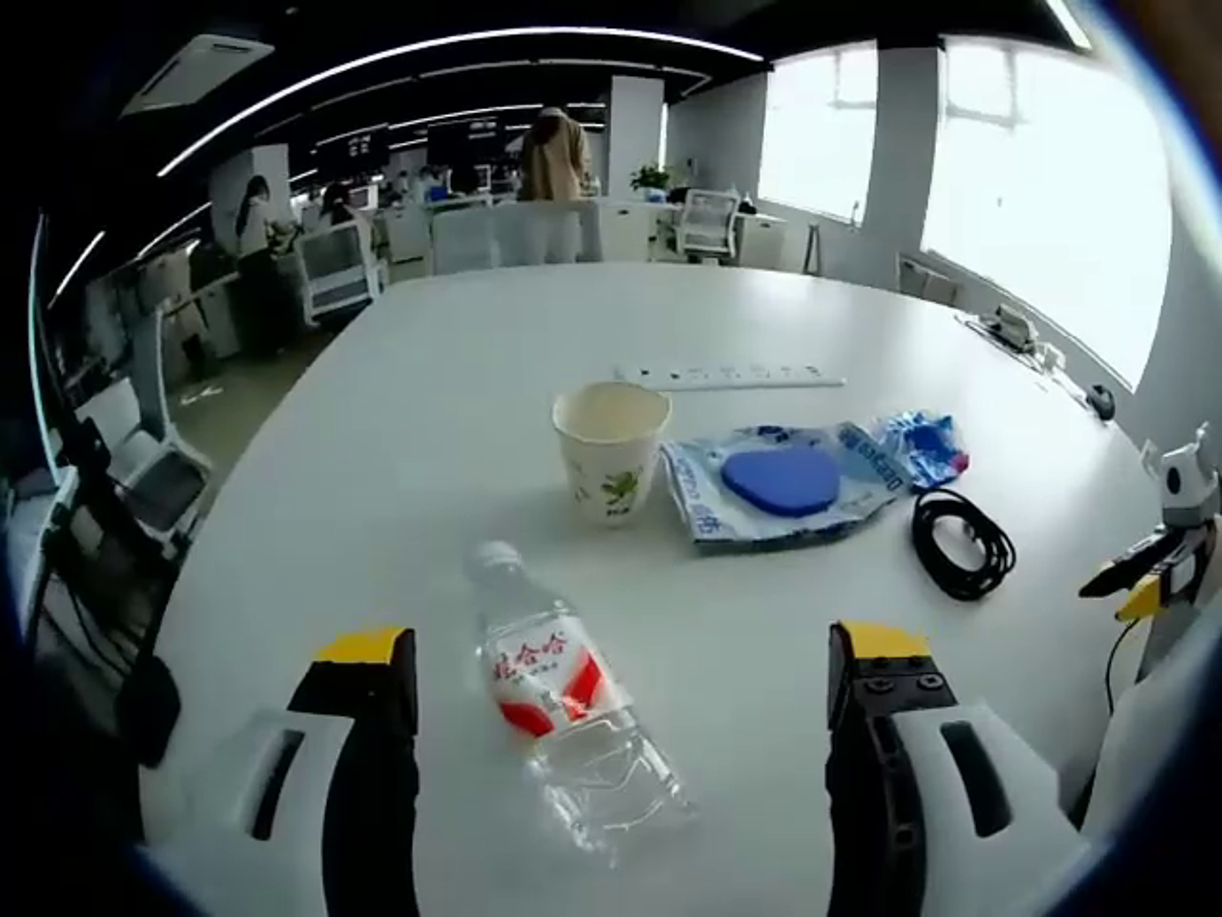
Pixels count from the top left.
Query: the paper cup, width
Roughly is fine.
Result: My estimate is 6cm.
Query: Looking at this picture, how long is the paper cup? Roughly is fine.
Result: My estimate is 9cm.
